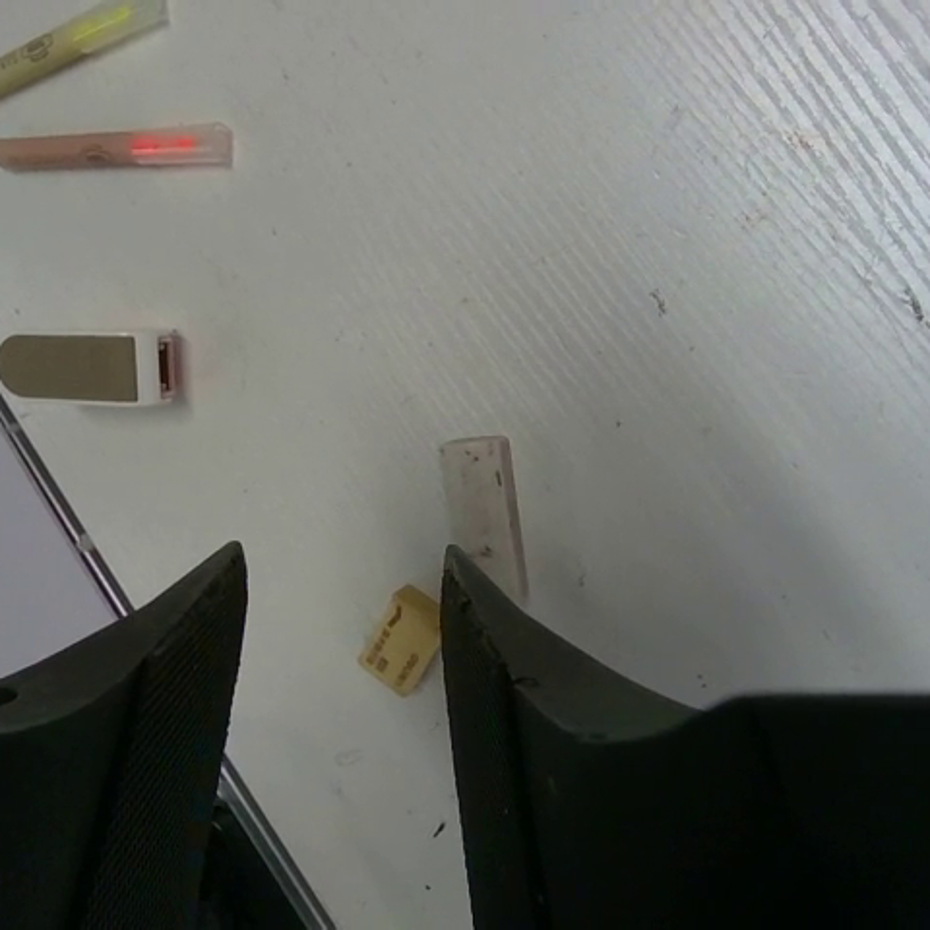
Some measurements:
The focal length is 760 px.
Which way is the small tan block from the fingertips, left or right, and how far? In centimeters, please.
1.6 centimetres to the right
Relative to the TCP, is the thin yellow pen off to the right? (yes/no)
no
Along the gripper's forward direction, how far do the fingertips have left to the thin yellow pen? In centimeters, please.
22.7 centimetres
